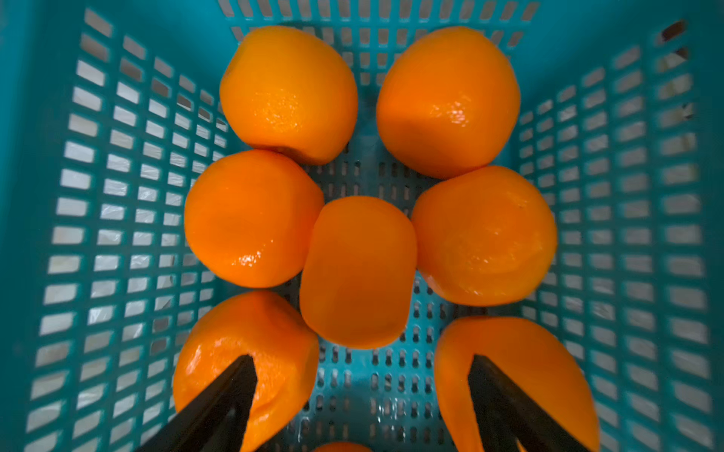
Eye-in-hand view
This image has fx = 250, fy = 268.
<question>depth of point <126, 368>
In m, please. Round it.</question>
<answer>0.12m</answer>
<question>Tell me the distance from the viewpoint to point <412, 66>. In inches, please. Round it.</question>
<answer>5in</answer>
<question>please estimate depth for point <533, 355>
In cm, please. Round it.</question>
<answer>12cm</answer>
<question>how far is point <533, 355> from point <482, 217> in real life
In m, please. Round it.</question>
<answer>0.06m</answer>
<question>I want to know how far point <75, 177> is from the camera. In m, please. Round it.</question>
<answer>0.10m</answer>
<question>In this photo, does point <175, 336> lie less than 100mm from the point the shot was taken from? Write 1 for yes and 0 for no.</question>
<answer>0</answer>
